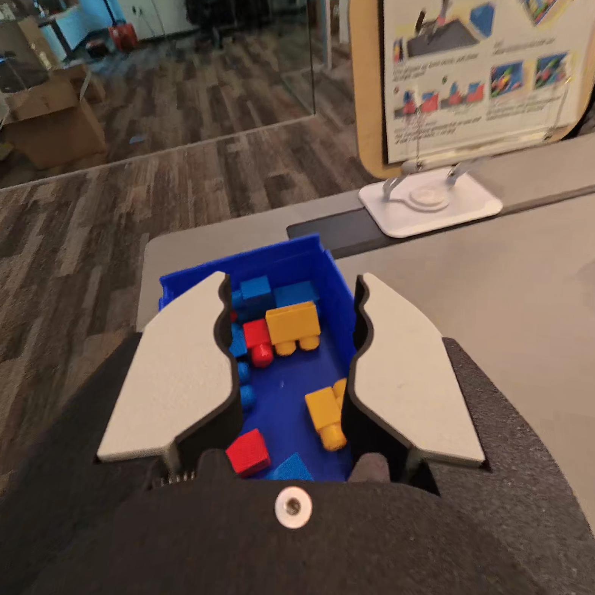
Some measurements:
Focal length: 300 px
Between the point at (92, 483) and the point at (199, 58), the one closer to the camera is the point at (92, 483).
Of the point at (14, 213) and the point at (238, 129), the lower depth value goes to the point at (14, 213).
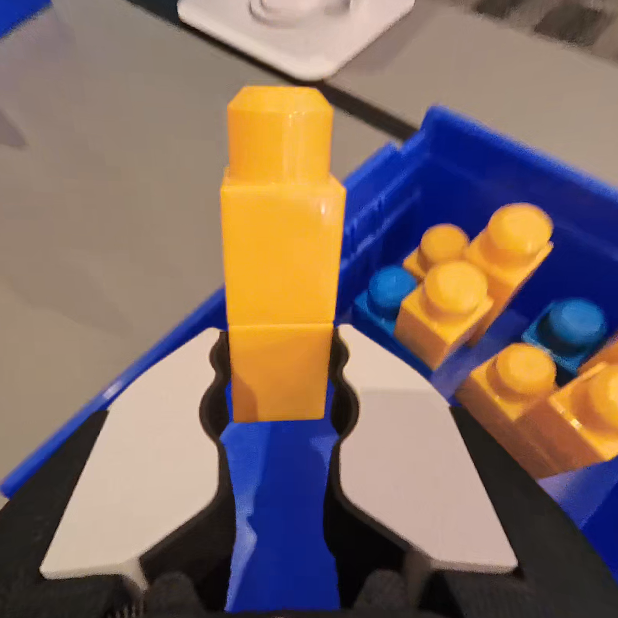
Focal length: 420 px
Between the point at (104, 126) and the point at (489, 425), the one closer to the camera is the point at (489, 425).
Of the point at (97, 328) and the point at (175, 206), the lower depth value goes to the point at (97, 328).
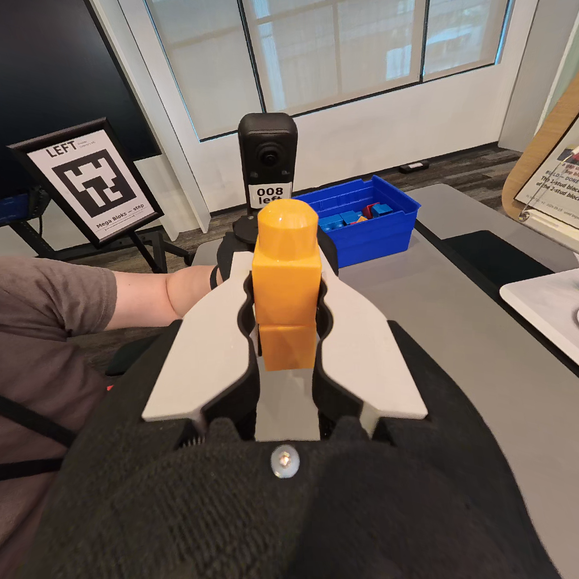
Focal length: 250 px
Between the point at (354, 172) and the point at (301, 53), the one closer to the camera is the point at (301, 53).
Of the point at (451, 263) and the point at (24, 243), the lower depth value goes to the point at (451, 263).
